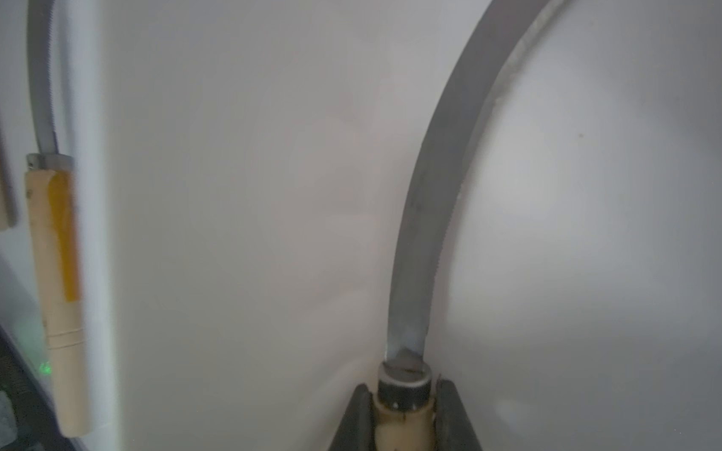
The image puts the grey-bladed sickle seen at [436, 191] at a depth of 8 centimetres.
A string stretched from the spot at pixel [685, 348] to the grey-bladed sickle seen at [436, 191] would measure 7 centimetres.
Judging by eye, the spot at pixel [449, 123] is 8 centimetres from the camera.
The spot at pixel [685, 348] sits 6 centimetres from the camera.
